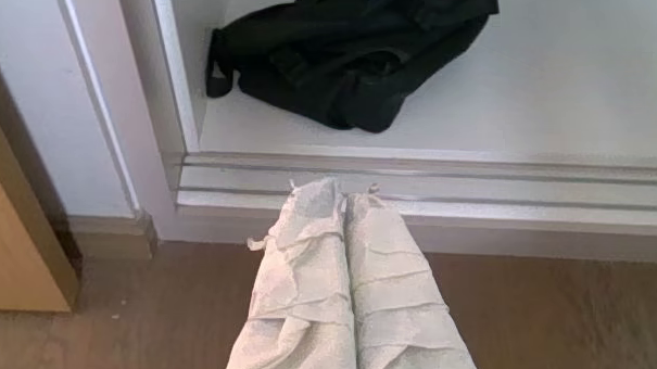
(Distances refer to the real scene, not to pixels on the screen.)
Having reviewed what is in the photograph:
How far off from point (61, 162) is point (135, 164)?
84mm

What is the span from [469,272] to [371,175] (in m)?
0.177

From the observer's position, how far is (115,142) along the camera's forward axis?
776 millimetres

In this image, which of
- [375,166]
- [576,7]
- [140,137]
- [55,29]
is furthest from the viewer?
[576,7]

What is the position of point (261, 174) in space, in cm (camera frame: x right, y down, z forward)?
(-9.0, -1.2, 92.4)

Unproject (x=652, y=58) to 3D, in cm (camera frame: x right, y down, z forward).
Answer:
(46.3, -18.0, 106.7)

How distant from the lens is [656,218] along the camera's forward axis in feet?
2.910

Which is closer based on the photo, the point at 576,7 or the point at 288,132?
the point at 288,132

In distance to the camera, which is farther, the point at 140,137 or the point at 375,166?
the point at 375,166

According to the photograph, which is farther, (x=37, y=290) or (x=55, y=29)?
(x=37, y=290)

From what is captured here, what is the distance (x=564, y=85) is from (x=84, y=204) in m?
0.675

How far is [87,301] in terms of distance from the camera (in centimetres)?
86.7

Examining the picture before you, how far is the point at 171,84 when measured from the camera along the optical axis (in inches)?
33.71

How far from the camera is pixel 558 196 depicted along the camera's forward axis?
0.906 meters

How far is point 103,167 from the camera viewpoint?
0.799 metres

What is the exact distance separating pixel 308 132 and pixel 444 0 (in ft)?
0.837

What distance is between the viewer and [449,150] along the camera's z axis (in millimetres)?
953

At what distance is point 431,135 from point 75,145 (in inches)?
18.29

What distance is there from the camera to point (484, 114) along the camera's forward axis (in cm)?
99.3

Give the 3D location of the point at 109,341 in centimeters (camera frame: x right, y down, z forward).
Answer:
(-27.0, 19.3, 83.4)

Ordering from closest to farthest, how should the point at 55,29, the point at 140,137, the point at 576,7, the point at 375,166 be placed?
the point at 55,29, the point at 140,137, the point at 375,166, the point at 576,7

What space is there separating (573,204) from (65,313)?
65.0 centimetres

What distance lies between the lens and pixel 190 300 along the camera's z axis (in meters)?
0.878
